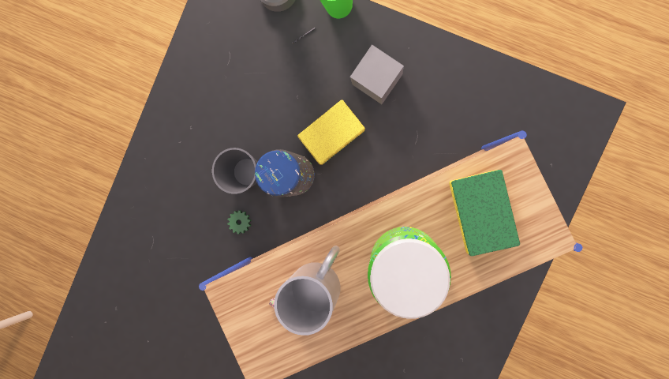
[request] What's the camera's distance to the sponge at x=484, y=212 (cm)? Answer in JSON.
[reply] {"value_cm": 57.2}
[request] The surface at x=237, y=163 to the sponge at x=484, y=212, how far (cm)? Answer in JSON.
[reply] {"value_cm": 46.3}
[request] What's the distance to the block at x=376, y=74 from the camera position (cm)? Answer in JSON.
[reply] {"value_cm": 77.3}
